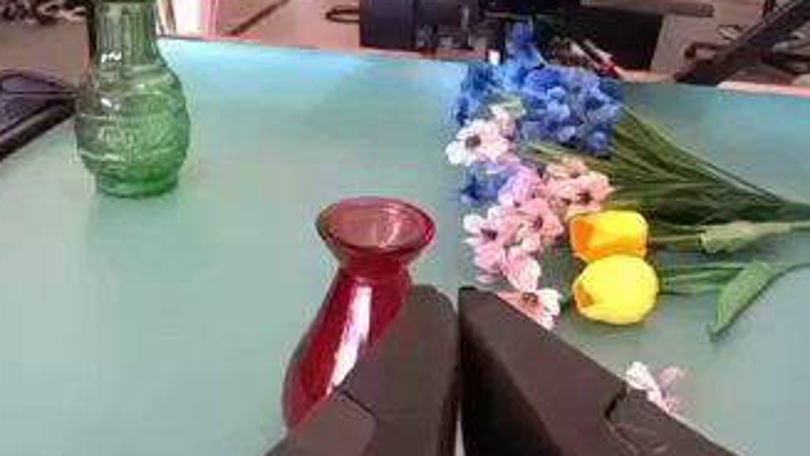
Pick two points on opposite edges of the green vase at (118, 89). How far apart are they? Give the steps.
True size ~ 6.5 cm
Opposite edges: (80, 89), (182, 89)
Size in pixels = 182 - 80 = 102 px
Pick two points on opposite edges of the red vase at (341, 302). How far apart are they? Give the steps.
True size ~ 10.2 cm
Opposite edges: (287, 424), (389, 198)
Size in pixels = sqrt((389 - 287)**2 + (424 - 198)**2) = 248 px
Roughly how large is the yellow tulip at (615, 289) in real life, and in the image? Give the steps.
True size ~ 4.3 cm
Opposite edges: (573, 289), (657, 289)
Size in pixels = 657 - 573 = 84 px
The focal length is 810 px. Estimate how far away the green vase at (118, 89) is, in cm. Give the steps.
Distance = focal length * true size / size in pixels = 810 * 6.5 / 102 = 51.6 cm
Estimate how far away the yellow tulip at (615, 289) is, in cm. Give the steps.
Distance = focal length * true size / size in pixels = 810 * 4.3 / 84 = 41.5 cm
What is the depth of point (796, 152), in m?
0.643
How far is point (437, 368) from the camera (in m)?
0.080
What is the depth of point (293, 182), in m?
0.551
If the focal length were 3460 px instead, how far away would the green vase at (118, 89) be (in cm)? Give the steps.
Distance = focal length * true size / size in pixels = 3460 * 6.5 / 102 = 220.5 cm
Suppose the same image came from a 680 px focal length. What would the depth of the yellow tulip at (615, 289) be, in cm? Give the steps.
Distance = focal length * true size / size in pixels = 680 * 4.3 / 84 = 34.8 cm
